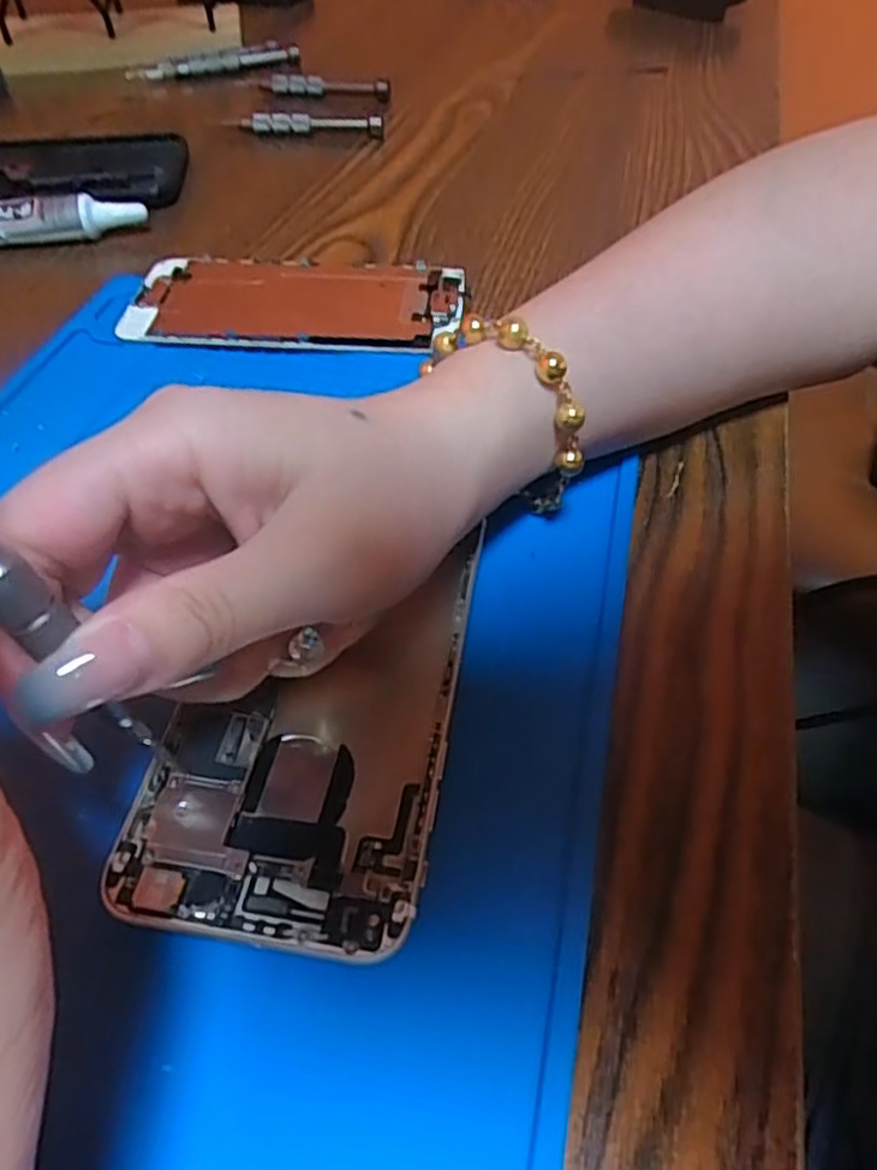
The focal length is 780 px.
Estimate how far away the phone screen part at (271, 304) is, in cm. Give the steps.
Edges: (131, 302), (466, 313)
True size across the line of sight ≈ 13.9 cm
Size in pixels = √((466 - 131)² + (313 - 302)²) = 335 px
Distance = focal length · true size / size in pixels = 780 · 13.9 / 335 = 32.4 cm
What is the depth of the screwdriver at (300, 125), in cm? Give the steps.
Edges: (235, 123), (384, 126)
True size across the line of sight ≈ 8.6 cm
Size in pixels = √((384 - 235)² + (126 - 123)²) = 149 px
Distance = focal length · true size / size in pixels = 780 · 8.6 / 149 = 45.0 cm
